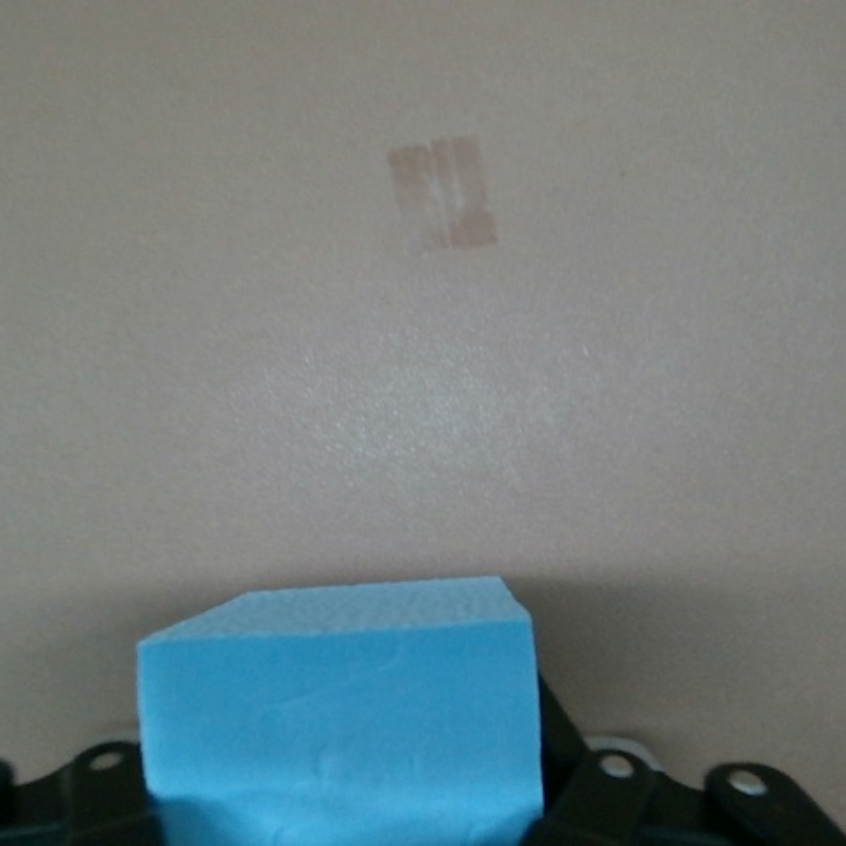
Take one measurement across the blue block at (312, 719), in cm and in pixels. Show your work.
Real size ≈ 5.9 cm
Edge pixels: (142, 727), (536, 709)
Size in pixels = √((536 - 142)² + (727 - 709)²) = 394 px
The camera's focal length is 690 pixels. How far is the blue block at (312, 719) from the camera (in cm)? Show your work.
Distance = focal length × real size / size in pixels = 690 × 5.9 / 394 = 10.3 cm
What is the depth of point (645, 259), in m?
0.152
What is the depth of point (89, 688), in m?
0.147
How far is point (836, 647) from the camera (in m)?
0.144
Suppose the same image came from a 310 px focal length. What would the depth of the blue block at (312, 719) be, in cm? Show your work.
Distance = focal length × real size / size in pixels = 310 × 5.9 / 394 = 4.6 cm
